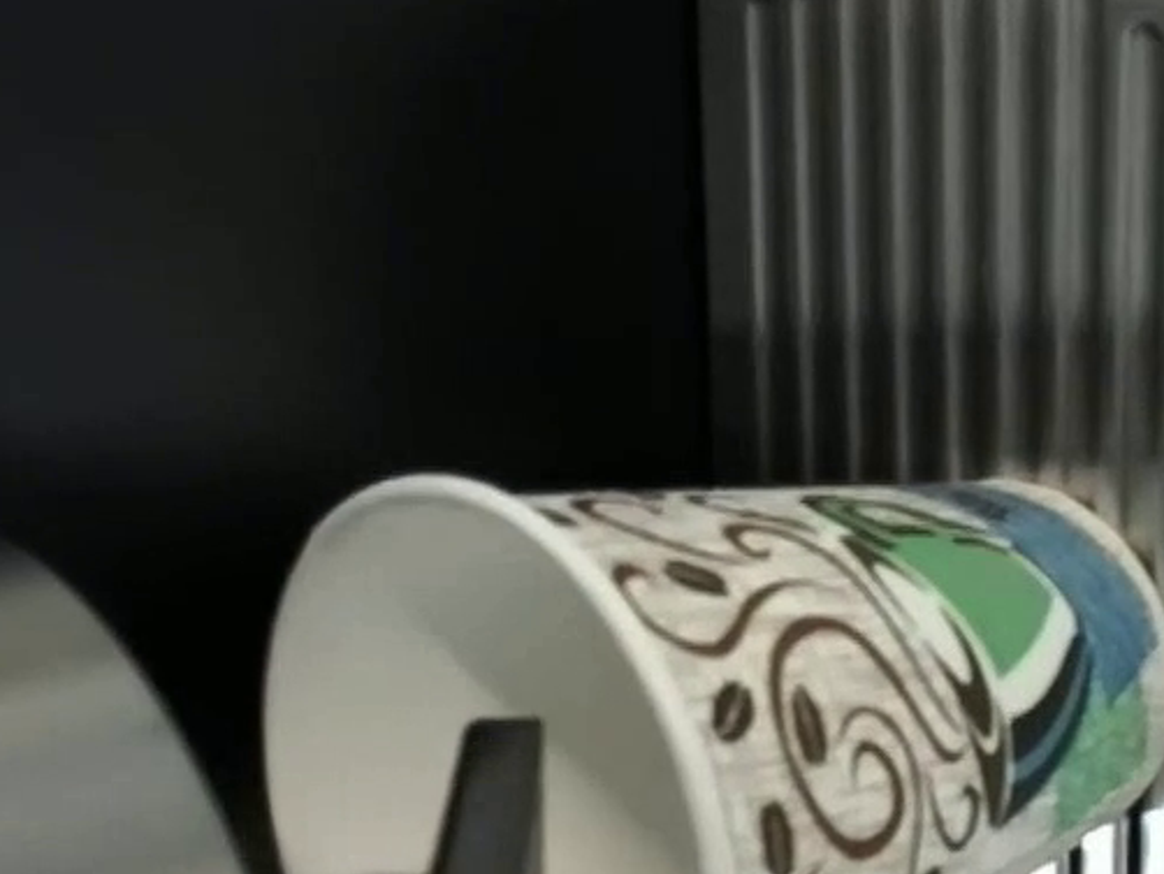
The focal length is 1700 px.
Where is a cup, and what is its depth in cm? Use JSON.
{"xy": [847, 708], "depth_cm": 19.6}
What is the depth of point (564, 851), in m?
0.20
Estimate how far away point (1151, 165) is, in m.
0.24
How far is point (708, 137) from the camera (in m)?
0.30
